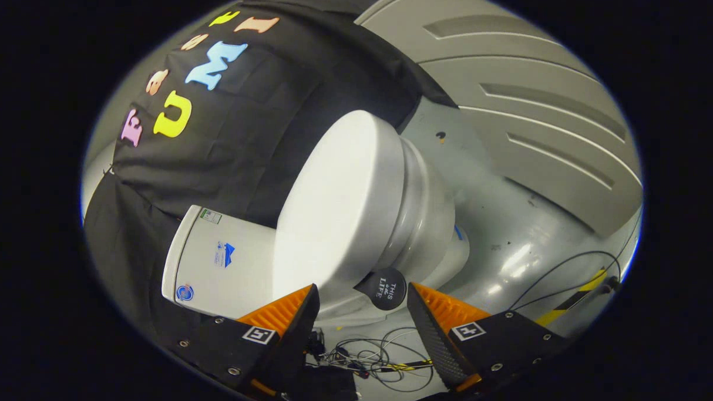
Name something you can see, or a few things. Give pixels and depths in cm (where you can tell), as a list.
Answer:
- round black sticker (387, 289)
- tank (218, 261): 37.2 cm
- grey floor (500, 246)
- bowl (424, 217)

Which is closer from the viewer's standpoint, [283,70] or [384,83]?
[283,70]

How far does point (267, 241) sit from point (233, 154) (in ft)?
2.374

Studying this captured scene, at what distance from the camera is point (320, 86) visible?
0.834 metres

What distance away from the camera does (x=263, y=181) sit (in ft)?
3.436

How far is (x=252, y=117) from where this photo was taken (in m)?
0.820

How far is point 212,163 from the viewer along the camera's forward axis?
86.6 cm

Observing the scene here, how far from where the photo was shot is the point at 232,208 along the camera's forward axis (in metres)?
1.056

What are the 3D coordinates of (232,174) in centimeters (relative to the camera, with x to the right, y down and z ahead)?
(-75.1, -18.3, 95.1)

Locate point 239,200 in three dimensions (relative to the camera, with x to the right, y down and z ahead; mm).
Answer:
(-752, -2, 1051)

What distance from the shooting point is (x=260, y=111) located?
81.8 cm

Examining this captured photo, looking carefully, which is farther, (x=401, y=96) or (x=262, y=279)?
(x=401, y=96)

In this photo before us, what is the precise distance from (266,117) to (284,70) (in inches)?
12.91

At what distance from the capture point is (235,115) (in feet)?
2.549

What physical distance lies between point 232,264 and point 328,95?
100.0cm

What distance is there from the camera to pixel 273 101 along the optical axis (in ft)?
2.657

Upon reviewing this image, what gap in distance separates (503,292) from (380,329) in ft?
1.530

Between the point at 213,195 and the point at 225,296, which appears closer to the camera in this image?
the point at 225,296
